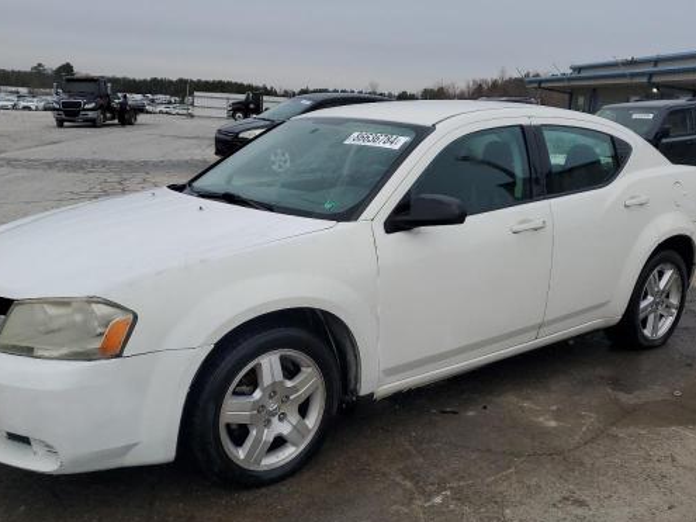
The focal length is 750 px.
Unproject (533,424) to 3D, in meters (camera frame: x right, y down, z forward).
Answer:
(0.98, 0.86, 3.96)

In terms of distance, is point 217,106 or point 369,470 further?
point 217,106

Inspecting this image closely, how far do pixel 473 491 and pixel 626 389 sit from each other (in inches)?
67.1

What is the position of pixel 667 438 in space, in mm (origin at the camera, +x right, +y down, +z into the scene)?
(1636, 910, 3855)

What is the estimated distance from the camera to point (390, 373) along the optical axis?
11.6 feet

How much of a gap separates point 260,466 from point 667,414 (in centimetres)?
236

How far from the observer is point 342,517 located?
3.02 metres

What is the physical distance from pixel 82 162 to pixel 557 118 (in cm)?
1498

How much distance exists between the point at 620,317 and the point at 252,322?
2.77 meters

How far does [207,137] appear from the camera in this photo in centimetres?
3051

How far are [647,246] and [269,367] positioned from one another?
2804mm

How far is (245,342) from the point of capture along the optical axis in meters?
3.00

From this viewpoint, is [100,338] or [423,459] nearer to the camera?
[100,338]

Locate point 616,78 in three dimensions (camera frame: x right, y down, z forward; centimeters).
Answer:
(1129, -768, 3220)

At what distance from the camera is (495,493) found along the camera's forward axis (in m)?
3.24

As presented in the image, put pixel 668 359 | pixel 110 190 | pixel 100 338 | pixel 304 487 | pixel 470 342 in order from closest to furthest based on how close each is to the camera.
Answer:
pixel 100 338 < pixel 304 487 < pixel 470 342 < pixel 668 359 < pixel 110 190

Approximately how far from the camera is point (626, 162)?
4.78 m

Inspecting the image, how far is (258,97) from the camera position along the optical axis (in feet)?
86.4

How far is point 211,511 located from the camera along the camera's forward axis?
303 cm

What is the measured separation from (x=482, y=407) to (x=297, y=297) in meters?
1.57

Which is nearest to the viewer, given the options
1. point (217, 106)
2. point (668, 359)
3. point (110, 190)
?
point (668, 359)

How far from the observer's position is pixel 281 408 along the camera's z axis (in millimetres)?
3194

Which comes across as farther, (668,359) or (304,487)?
(668,359)
